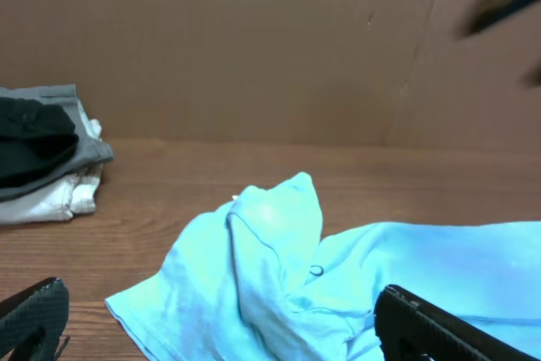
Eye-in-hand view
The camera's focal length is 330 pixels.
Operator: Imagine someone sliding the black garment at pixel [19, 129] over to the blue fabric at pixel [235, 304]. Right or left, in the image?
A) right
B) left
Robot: A
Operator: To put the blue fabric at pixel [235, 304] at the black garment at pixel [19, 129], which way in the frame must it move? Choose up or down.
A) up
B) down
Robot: A
